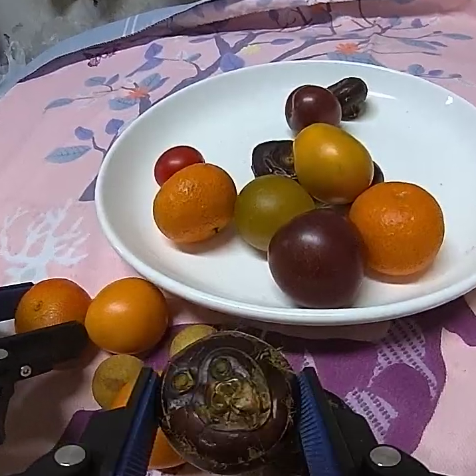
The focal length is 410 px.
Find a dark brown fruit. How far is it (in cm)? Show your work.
Location: (317, 252)
Opposite edges: (268, 258), (363, 258)
Size in pixels = 363 - 268 = 95 px
Physical size ≈ 3.9 cm
Distance = focal length × physical size / size in pixels = 410 × 3.9 / 95 = 16.8 cm
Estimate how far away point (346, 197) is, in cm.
18.6
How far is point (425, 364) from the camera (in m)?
0.159
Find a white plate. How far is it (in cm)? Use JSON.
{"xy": [431, 139], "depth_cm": 24.9}
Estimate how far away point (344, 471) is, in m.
0.074
